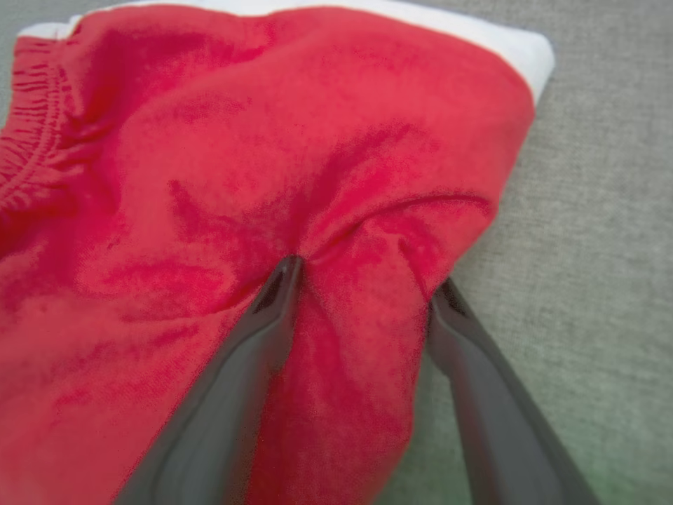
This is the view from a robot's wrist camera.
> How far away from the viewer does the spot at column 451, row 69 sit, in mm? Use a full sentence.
The camera sees the spot at column 451, row 69 at a depth of 82mm.
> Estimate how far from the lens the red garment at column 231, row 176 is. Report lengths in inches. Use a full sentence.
The red garment at column 231, row 176 has a depth from the camera of 4in.
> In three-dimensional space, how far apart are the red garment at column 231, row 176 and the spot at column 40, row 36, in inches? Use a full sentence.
Measured in 3D, the distance from the red garment at column 231, row 176 to the spot at column 40, row 36 is 3in.
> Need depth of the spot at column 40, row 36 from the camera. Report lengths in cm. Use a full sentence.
The spot at column 40, row 36 sits 11cm from the camera.
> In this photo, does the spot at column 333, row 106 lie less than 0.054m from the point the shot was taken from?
No
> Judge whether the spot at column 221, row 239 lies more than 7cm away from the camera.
Yes
